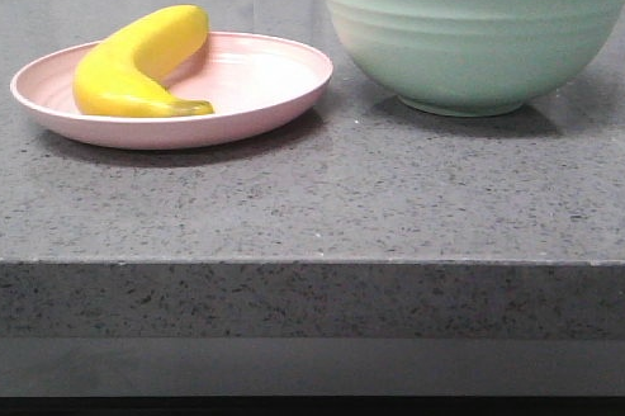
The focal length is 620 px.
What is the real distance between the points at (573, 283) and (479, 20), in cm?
14.1
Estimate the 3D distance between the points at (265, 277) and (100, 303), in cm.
7.1
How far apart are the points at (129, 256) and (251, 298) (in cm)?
5.2
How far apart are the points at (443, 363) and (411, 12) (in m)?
0.179
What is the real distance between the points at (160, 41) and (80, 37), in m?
0.524
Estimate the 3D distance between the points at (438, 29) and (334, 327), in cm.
16.4
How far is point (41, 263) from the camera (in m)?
0.253
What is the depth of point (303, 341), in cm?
29.2
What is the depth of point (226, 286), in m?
0.256
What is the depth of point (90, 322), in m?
0.264
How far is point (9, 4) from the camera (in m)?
0.842
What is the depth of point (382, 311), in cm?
26.1
